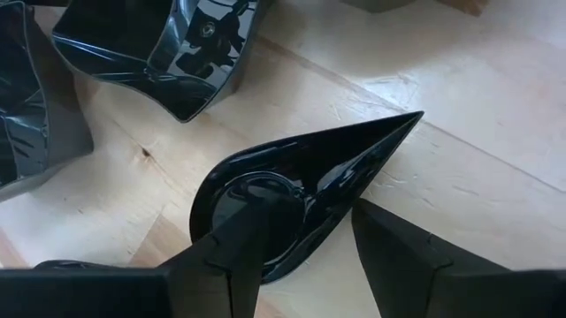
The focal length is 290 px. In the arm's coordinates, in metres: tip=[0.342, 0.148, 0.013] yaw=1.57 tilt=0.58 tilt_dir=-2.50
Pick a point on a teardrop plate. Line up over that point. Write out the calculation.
Teardrop plate: pixel (301, 189)
Going straight down, the gripper lands at: (310, 209)
Offset right in the image ≈ 0.000 m
Offset up in the image ≈ 0.008 m
Image right, in the arm's axes = (cos(yaw), sin(yaw)) = (cos(1.57), sin(1.57)) = (0.001, 1.000)
Image up, in the arm's axes = (-sin(yaw), cos(yaw)) = (-1.000, 0.001)
Move = offset right × image right + offset up × image up = 0.000 × (0.001, 1.000) + 0.008 × (-1.000, 0.001) = (-0.008, 0.000) m
Goal = tip + move = (0.342, 0.148) + (-0.008, 0.000) = (0.334, 0.148) m
Distance to move = √((-0.008)² + 0.000²) = 0.008 m
Lined up before moving (within 0.02 m)? 0.008 < 0.02, so yes
